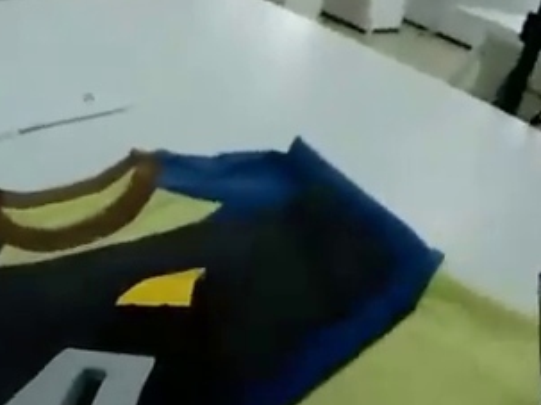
The distance from the white table near column 324, row 72 to the brown collar near column 74, row 198 is 36.0 cm.
Relative to point column 233, row 300, the white table near column 324, row 72 is further back by 28.0 cm.
In camera coordinates, the brown collar near column 74, row 198 has a depth of 23.4 cm.
The 3D distance between point column 366, row 396 and point column 418, row 379 comes to 2.9 cm.
Measured from the camera, point column 422, row 270 is 20.8 cm away.
The depth at point column 418, row 379 is 16.6 cm.
The real-world distance between point column 481, row 198 and point column 275, row 184 is approximately 17.5 cm.
As for point column 481, row 198 and point column 409, row 125, the farther away is point column 409, row 125.
